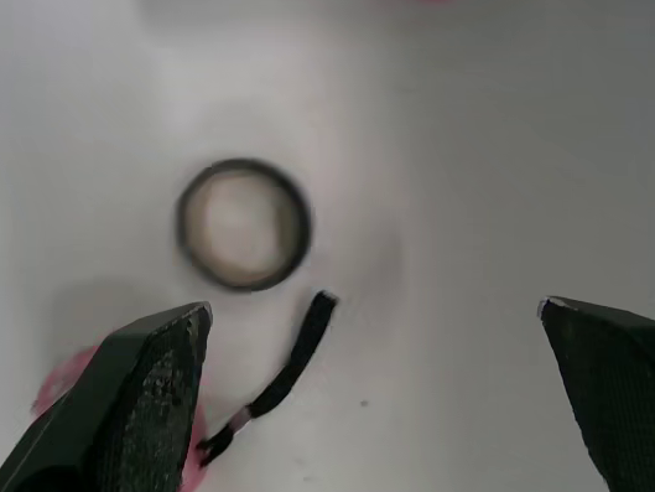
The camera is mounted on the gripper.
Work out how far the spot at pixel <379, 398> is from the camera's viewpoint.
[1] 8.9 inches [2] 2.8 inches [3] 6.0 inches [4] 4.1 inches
3
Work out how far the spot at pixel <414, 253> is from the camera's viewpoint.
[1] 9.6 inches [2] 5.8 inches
2
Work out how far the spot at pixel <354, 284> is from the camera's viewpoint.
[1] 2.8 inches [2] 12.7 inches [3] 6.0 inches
3
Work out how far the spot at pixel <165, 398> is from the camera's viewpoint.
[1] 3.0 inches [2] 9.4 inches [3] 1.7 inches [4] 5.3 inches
1
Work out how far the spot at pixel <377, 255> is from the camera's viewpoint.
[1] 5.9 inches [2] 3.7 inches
1
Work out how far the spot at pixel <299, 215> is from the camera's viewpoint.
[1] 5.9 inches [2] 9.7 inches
1
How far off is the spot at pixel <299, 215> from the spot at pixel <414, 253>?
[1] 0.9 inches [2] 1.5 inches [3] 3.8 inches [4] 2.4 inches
2
